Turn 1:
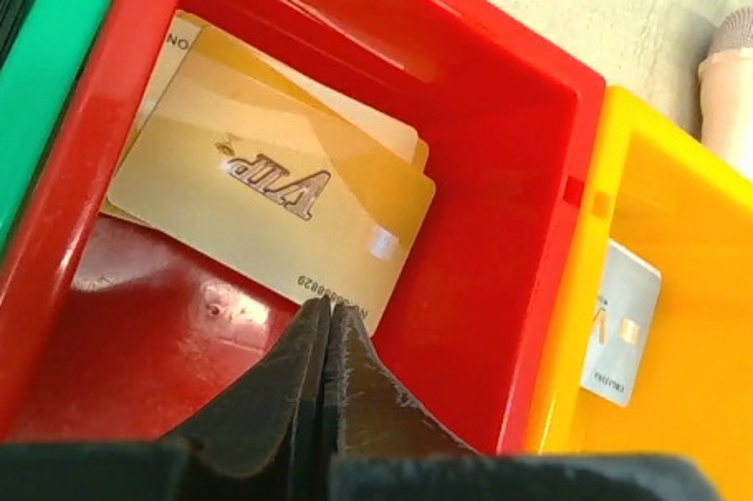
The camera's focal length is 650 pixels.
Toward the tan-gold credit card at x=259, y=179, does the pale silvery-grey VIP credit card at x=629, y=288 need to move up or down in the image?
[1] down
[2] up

[2]

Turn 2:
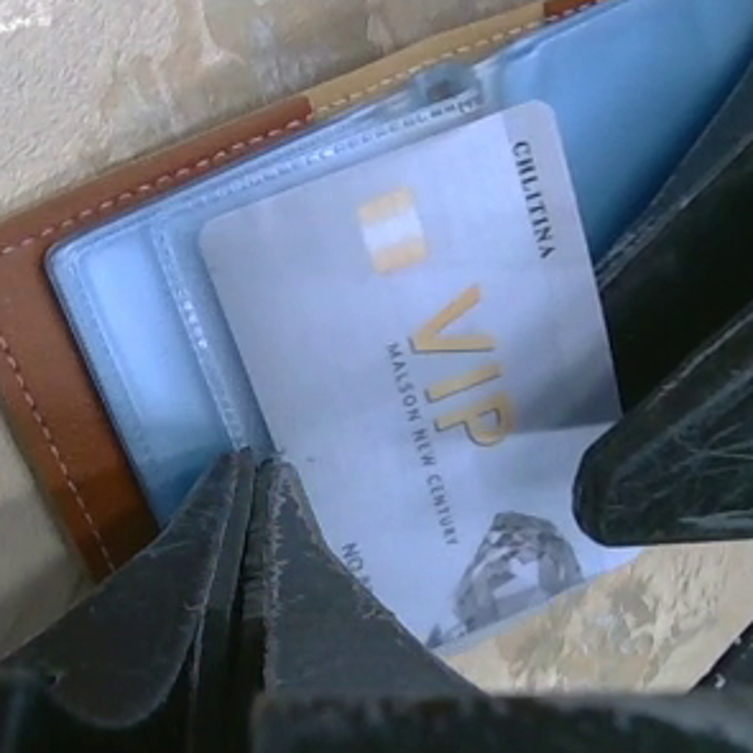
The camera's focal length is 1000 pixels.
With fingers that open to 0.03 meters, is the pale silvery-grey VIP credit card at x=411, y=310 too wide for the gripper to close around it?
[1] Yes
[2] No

[1]

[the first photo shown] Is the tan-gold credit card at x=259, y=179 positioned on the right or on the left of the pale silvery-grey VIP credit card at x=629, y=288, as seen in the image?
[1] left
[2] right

[1]

